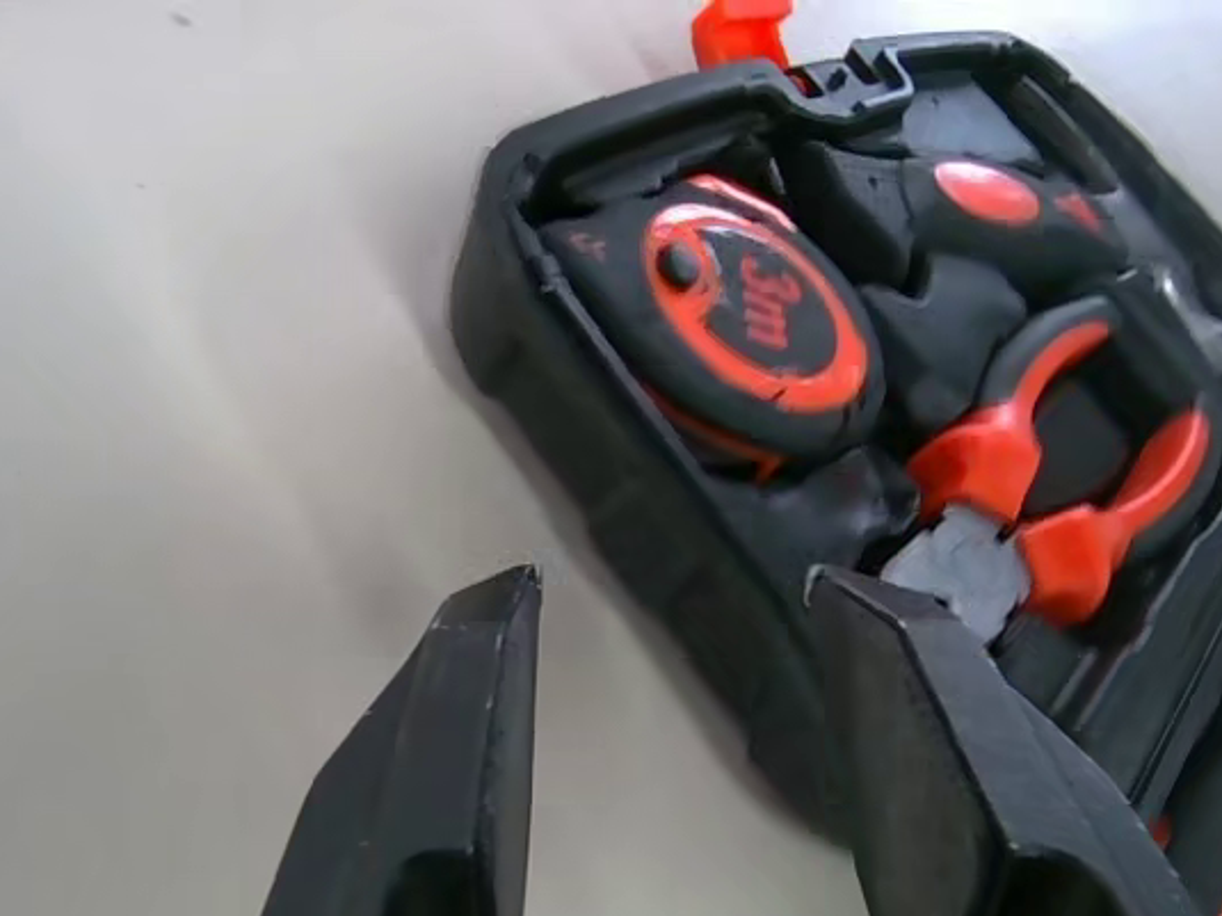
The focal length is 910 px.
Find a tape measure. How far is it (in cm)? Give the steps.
Pixel: (720, 302)
Edges: (647, 199), (831, 453)
Size in pixels = sqrt((831 - 647)**2 + (453 - 199)**2) = 314 px
True size ~ 5.6 cm
Depth = focal length * true size / size in pixels = 910 * 5.6 / 314 = 16.2 cm
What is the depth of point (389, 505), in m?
0.142
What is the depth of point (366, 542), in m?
0.138
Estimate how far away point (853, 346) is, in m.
0.164
